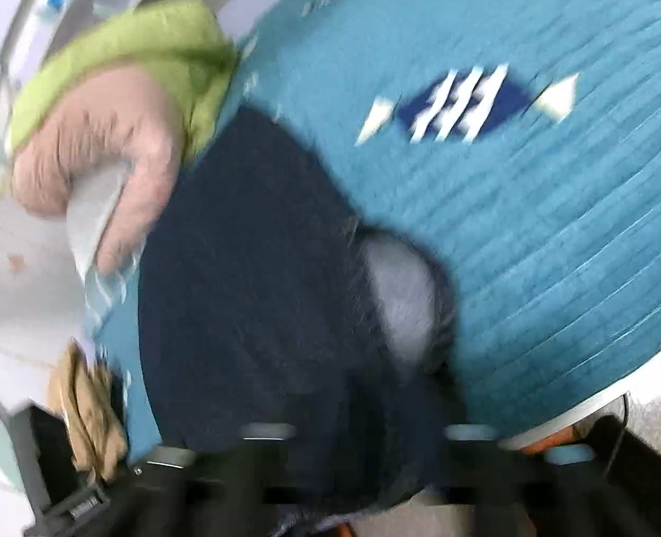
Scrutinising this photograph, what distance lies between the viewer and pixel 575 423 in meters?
0.107

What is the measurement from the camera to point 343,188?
0.847 feet

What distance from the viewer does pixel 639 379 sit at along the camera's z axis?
8.8 centimetres

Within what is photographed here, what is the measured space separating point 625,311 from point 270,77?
1.943 ft

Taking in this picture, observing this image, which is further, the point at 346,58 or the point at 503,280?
the point at 346,58

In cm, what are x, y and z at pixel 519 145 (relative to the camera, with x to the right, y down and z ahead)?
(11.1, -7.7, 16.5)

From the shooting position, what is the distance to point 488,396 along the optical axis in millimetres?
137

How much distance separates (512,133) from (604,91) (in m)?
0.076

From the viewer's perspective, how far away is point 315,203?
24.2 cm

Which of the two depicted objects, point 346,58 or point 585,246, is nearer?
point 585,246

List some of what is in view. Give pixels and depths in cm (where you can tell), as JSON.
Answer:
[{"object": "navy garment", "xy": [257, 288]}, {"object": "lime-green sleeve", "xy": [198, 64], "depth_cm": 59.2}]

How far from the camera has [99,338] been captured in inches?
33.65

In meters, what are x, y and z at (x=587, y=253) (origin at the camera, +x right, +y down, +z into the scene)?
(0.122, -0.010, 0.123)

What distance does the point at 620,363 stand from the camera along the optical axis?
9.7cm

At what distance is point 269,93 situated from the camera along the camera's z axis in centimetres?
47.4

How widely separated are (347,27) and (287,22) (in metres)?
0.364

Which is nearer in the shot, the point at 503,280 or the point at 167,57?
the point at 503,280

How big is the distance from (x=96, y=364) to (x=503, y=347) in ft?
2.368
